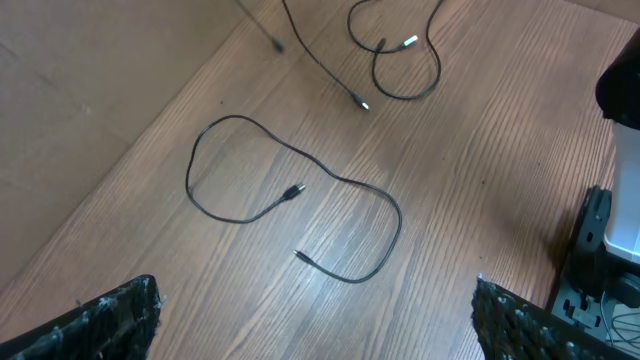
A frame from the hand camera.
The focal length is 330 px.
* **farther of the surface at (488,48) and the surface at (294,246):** The surface at (488,48)
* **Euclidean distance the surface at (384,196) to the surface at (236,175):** 26.5 cm
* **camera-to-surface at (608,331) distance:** 43.9 cm
